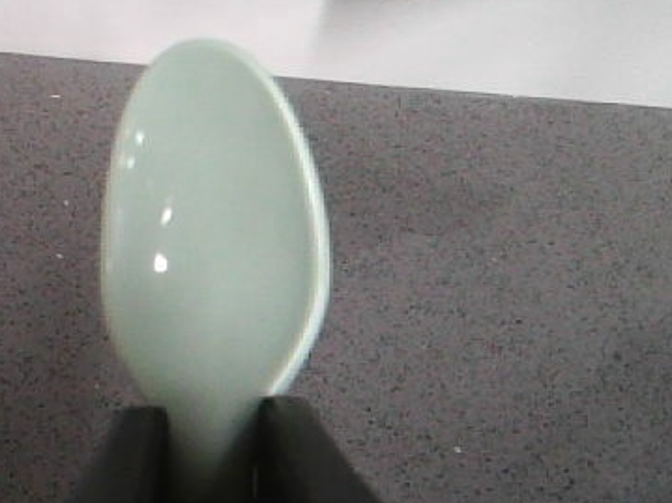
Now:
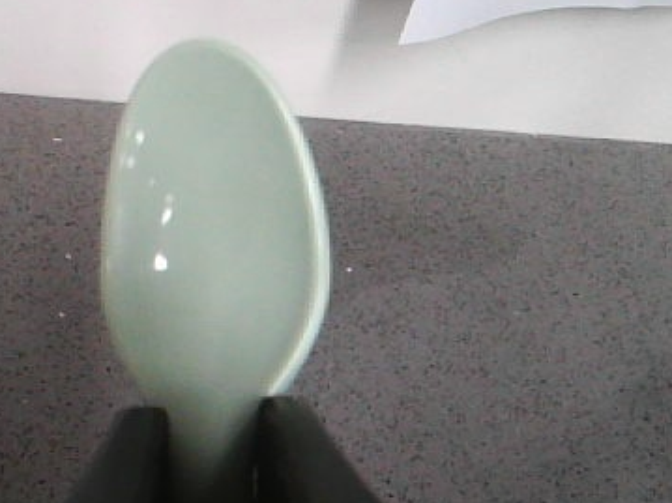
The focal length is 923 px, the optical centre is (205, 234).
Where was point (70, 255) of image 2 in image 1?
[68, 201]
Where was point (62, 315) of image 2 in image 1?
[60, 256]
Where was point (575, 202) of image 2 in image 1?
[553, 159]
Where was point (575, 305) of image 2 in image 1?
[551, 253]
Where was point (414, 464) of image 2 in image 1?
[394, 395]
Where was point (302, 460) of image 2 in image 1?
on the gripper
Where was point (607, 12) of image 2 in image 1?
out of view
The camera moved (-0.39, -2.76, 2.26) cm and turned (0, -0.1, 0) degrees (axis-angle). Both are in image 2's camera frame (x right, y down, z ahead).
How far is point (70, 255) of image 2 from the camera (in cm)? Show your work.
Match in image 1: (68, 201)
Lens distortion: small
Corrected for the turn = (68, 201) rotated by (0, 0.1, 0) degrees = (70, 201)
Parallax in y = 201 - 255 = -54 px
Pixels from centre = 201 - 234 = -33 px
Depth = (focal length * move down - pixels from centre * move ahead) / parallax = (923 * (-2.76) - (-33) * 2.26) / (-54) = (-2547.48 - (-74.58)) / (-54) = -2472.9 / (-54) = 45.8 cm
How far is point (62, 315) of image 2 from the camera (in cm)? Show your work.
Match in image 1: (60, 256)
Lens distortion: small
Corrected for the turn = (60, 256) rotated by (0, 0.1, 0) degrees = (62, 256)
Parallax in y = 256 - 315 = -59 px
Pixels from centre = 256 - 234 = 22 px
Depth = (focal length * move down - pixels from centre * move ahead) / parallax = (923 * (-2.76) - 22 * 2.26) / (-59) = (-2547.48 - 49.72) / (-59) = -2597.2 / (-59) = 44.0 cm
